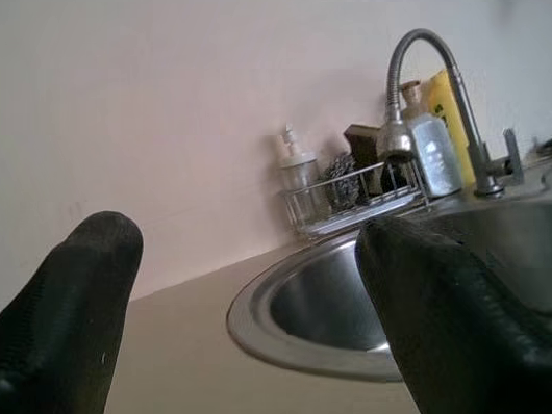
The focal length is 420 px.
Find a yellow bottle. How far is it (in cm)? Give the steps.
Location: (441, 99)
Endpoints: (433, 76), (466, 185)
Size in the image = sqrt((466 - 433)**2 + (185 - 76)**2) = 114 px
Real size ~ 18.5 cm
Depth = focal length * real size / size in the image = 420 * 18.5 / 114 = 68.2 cm
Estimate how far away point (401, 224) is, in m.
0.09
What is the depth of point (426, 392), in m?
0.07
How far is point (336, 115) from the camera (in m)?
0.68
